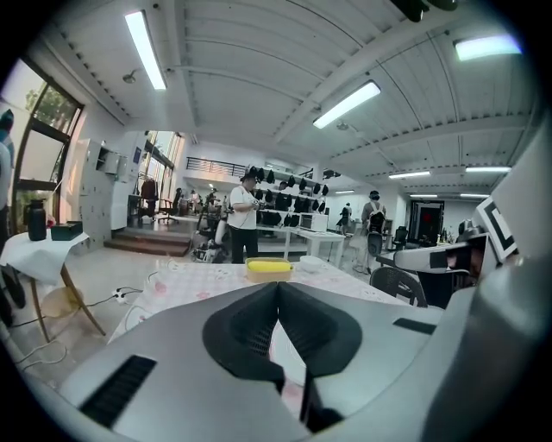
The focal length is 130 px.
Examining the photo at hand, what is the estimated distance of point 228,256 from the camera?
7.554ft

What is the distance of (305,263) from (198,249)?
2088 millimetres

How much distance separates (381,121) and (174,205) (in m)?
5.601

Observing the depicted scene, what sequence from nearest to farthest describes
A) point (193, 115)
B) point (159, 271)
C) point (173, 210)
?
1. point (159, 271)
2. point (193, 115)
3. point (173, 210)

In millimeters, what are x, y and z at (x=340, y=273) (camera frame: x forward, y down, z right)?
(513, 237, 284)

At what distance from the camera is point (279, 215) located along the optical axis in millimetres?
2770

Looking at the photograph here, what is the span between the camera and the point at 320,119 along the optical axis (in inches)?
70.34

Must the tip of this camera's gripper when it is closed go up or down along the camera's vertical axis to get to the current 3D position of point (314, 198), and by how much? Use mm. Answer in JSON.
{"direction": "up", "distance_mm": 558}

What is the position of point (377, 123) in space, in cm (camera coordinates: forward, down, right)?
(174.7, -180.0, 191.8)

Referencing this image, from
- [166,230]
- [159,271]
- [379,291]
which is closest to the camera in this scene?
[159,271]

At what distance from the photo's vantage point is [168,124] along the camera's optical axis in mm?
2044

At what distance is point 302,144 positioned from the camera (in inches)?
125.52

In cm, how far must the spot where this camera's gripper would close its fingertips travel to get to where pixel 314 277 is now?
42.1

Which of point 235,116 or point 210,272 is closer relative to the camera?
point 210,272

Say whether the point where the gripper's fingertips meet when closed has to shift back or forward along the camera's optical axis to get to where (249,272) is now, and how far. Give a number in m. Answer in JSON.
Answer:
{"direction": "forward", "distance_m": 0.294}

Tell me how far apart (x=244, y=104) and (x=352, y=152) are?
2903mm

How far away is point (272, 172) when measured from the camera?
2.564m

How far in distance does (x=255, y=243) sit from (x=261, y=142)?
259.5 cm

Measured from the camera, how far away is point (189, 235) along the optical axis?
8.737ft

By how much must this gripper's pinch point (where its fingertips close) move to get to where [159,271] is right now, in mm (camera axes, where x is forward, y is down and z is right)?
(192, 105, -357)

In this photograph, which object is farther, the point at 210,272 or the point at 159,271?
the point at 210,272

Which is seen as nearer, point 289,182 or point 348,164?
point 289,182

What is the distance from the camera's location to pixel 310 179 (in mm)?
2933

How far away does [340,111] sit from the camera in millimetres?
1500

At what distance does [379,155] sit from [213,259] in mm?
4562

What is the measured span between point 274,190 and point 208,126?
225.2cm

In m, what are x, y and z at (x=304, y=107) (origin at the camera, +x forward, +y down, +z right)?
(1.818, -1.935, 0.493)
